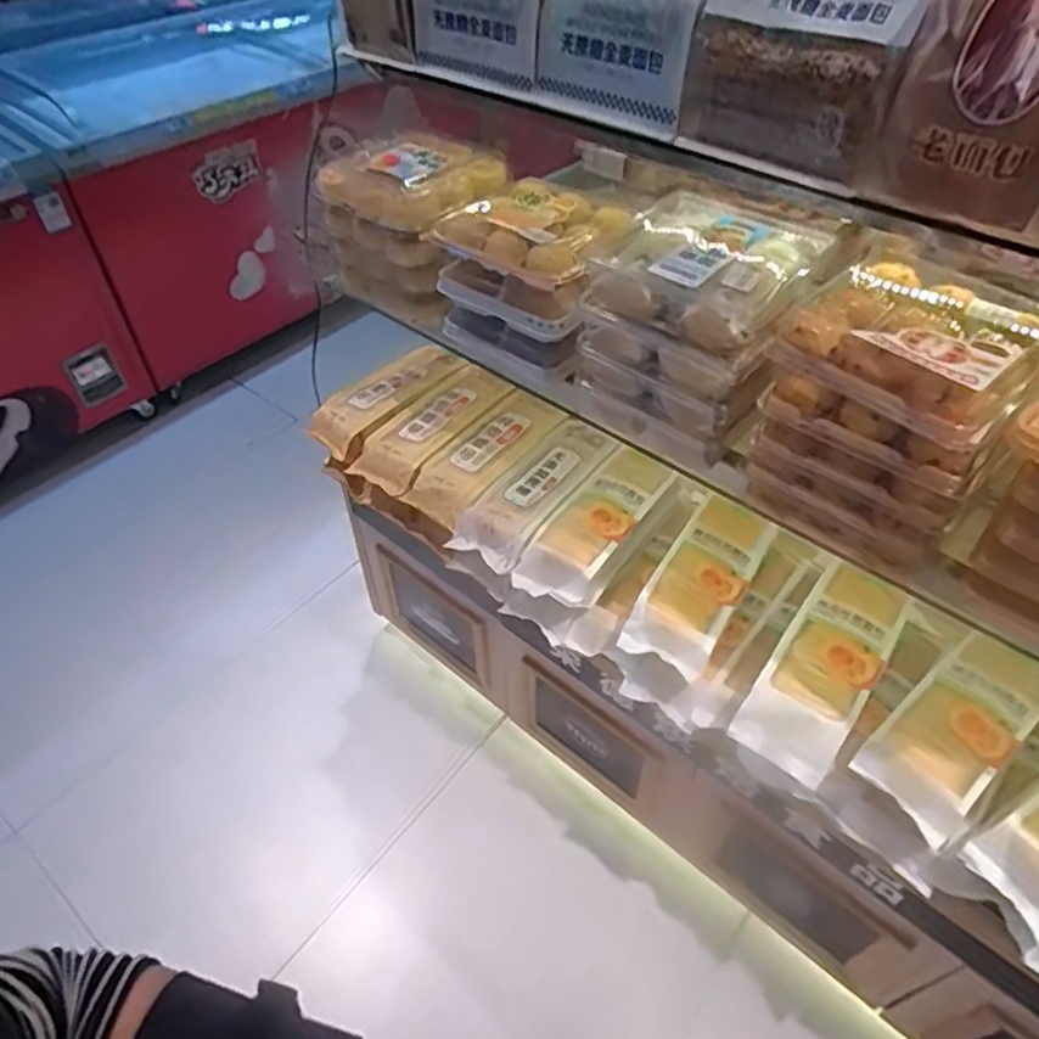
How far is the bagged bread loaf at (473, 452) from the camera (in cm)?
116.5
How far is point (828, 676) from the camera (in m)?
0.88
